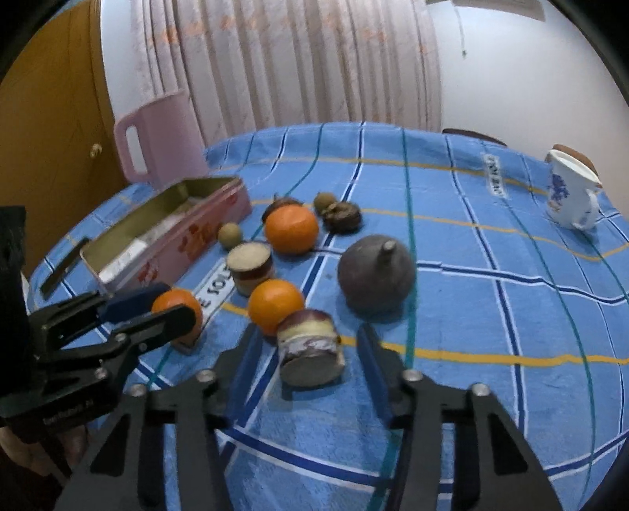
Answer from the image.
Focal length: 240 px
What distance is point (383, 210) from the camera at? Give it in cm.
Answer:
Its depth is about 25.0 centimeters.
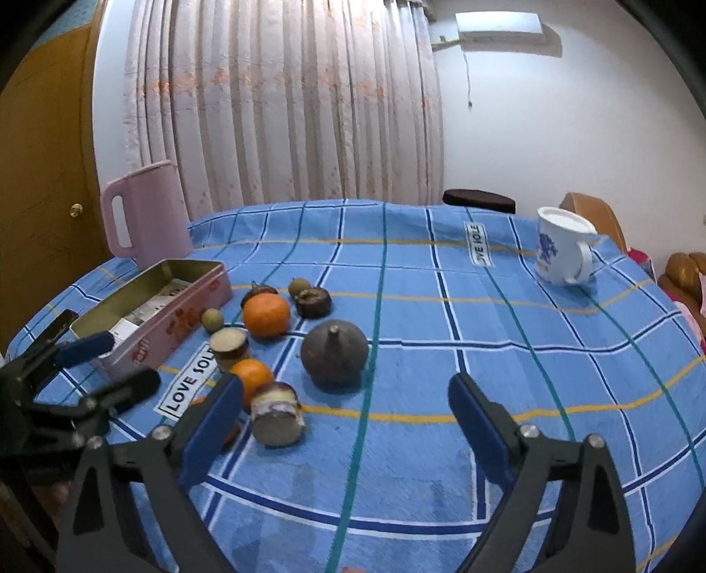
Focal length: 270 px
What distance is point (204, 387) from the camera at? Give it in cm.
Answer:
Its depth is about 20.1 centimeters.
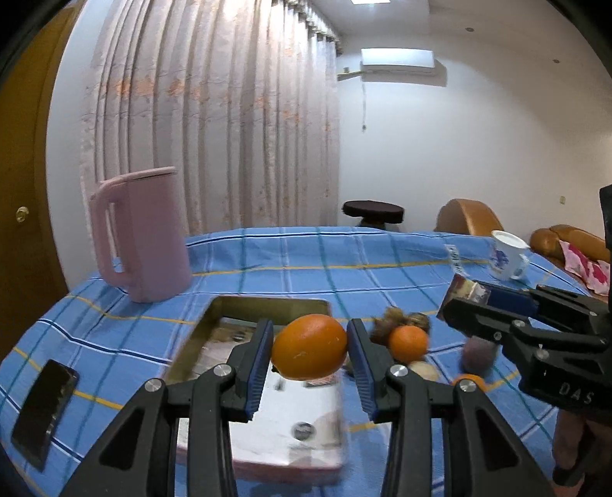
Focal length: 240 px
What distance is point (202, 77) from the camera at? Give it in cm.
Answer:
Its depth is about 92.3 centimeters.
